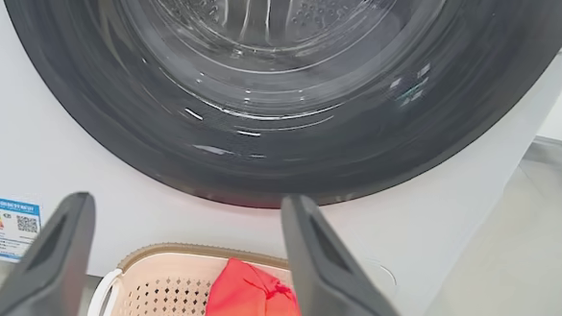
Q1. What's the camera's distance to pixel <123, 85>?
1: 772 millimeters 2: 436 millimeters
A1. 2

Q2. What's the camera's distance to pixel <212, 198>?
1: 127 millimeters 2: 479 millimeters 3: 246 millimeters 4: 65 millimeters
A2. 2

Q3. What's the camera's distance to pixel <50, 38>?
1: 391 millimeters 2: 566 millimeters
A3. 1

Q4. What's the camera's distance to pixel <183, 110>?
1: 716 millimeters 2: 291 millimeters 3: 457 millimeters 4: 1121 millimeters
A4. 3

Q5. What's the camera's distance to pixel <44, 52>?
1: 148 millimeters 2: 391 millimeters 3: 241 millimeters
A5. 2

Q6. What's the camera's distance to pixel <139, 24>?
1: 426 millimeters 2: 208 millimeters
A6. 1

